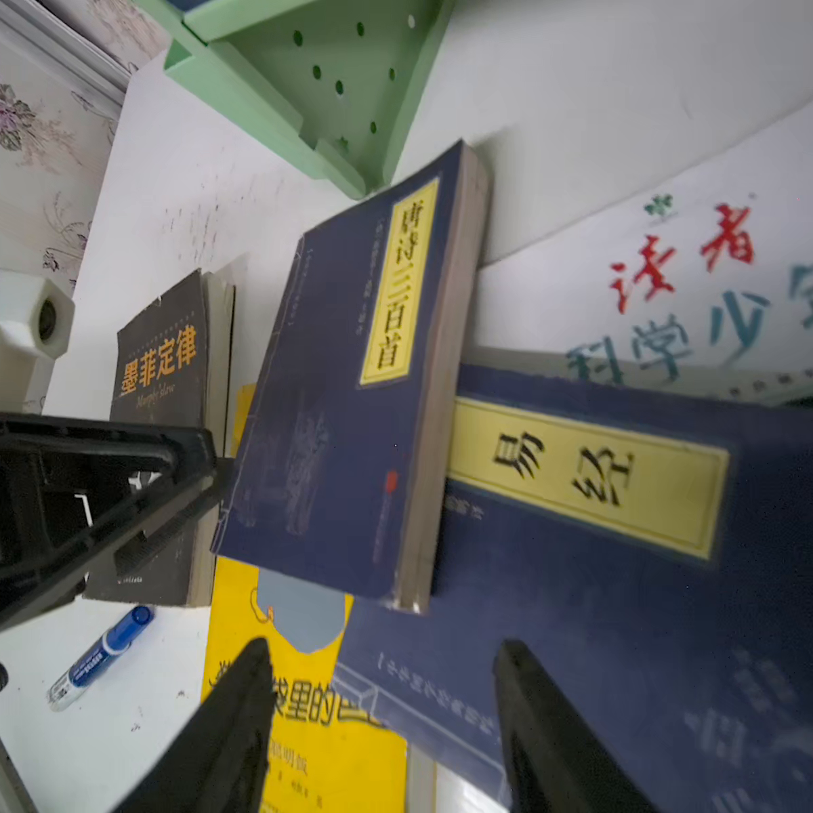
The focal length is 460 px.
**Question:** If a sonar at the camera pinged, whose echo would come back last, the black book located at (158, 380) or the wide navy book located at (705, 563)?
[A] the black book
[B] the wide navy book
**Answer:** [A] the black book

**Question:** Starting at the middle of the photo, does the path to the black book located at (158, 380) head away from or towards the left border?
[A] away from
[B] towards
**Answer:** [B] towards

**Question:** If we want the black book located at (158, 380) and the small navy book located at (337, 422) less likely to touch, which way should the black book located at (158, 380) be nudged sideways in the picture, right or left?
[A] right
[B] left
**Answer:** [B] left

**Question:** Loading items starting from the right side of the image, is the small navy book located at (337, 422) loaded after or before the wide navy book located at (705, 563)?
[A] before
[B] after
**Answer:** [B] after

